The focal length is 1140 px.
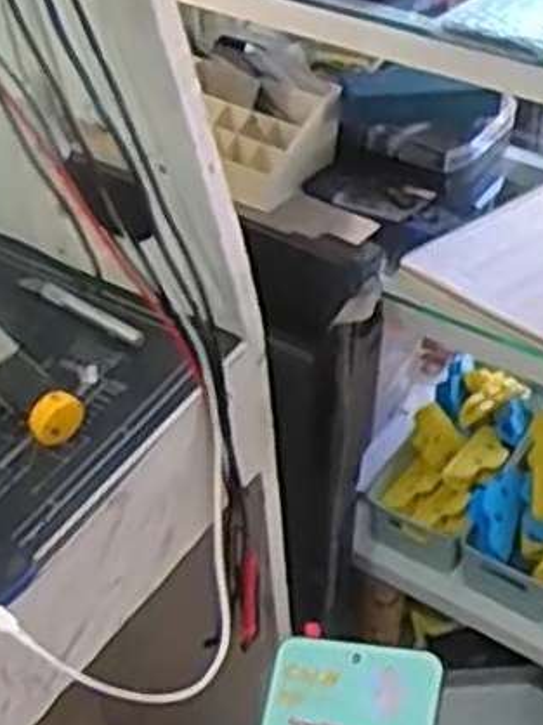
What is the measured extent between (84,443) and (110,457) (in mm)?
19

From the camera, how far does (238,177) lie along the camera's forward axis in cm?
107.2

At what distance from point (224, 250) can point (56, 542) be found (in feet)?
0.66

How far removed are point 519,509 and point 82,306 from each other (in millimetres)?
558

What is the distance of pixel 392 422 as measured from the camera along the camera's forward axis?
1.26m

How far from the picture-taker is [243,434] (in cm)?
74.8

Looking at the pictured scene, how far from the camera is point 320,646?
1.479 ft

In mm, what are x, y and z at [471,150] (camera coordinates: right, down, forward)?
(194, -208, 1119)

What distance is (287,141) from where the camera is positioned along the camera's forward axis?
42.69 inches

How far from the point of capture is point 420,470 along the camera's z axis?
116.8cm

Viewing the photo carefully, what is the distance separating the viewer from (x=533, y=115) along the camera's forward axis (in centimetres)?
148.7

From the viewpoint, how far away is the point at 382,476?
118.3 centimetres

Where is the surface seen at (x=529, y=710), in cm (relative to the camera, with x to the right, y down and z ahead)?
(28.7, 38.8, 128.9)

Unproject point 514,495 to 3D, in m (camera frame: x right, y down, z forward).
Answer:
(0.233, 0.128, 1.112)

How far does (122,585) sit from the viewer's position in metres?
0.69
